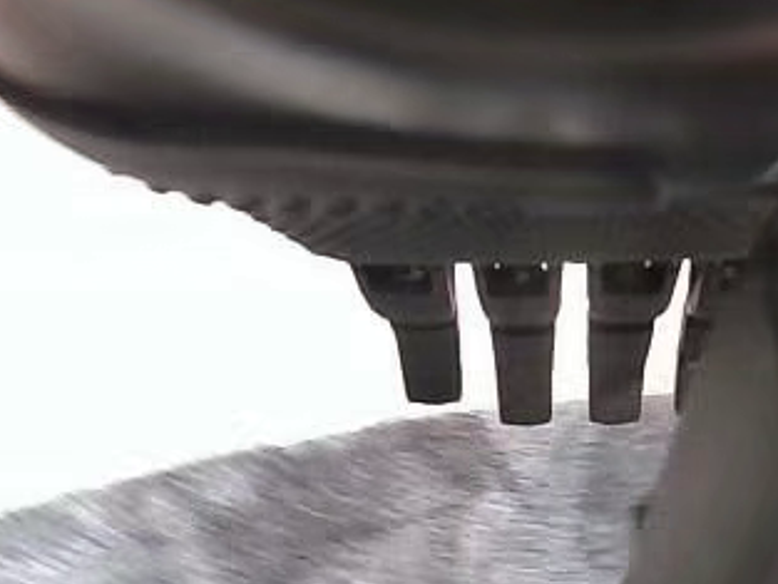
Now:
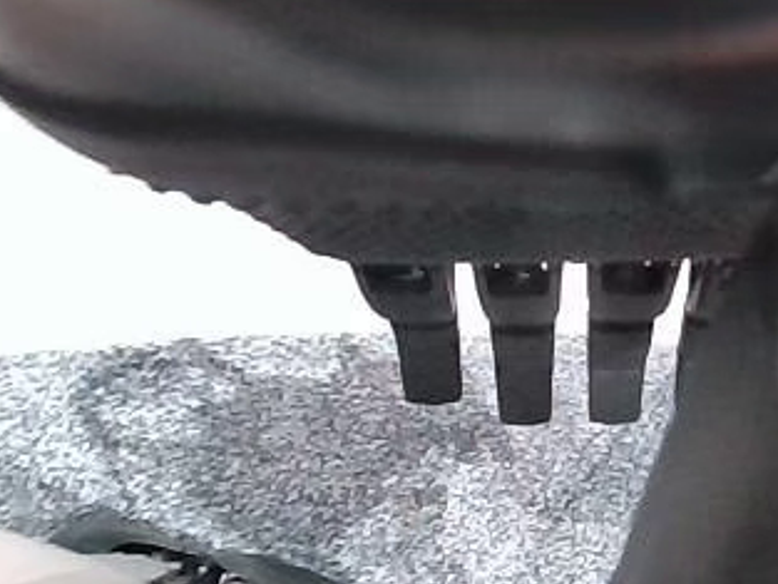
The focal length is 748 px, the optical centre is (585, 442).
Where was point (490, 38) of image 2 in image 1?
on the gripper
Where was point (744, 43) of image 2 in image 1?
on the gripper
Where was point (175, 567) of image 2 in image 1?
out of view
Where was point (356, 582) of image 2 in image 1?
out of view
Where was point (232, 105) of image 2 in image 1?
on the gripper
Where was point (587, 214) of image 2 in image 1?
on the gripper
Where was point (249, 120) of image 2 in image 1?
on the gripper
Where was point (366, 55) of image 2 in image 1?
on the gripper
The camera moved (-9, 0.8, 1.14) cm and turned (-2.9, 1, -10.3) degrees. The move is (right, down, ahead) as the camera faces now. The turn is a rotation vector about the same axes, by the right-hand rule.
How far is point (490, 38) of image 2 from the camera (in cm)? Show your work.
Same point in image 1: it moves with the camera, so can't triangulate
Estimated depth ~ 4.9 cm
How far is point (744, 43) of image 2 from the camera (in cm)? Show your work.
Same point in image 1: it moves with the camera, so can't triangulate
Estimated depth ~ 4.8 cm
